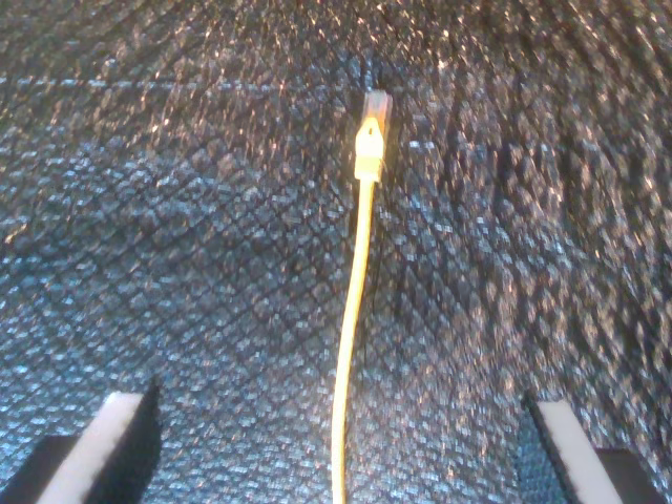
Has point x=559, y=194 got more than 70 cm of space between it and the camera?
No
Give the depth of point x=405, y=318 relative to the camera. Report lengths in centimetres. Leave out the unit.
29.2
Along the viewing direction, how far away is point x=177, y=417? Report lengths in centimetres. Leave out the unit.
29.8
Please report the distance between the lens and point x=84, y=104. Report lengths in centimetres. Leave out the unit.
28.4
Give me the range from the camera to point x=547, y=149. Report lengths in centimetres. Leave out the unit.
28.2
does the camera sit more than 46 cm from point x=621, y=320
No
I need to know if point x=291, y=265 is closer than 10 cm to the camera.
No
Find the real distance, not the image one, between point x=405, y=318 and point x=84, y=104. Report lengths in centimetres. Leave out the unit.
17.2
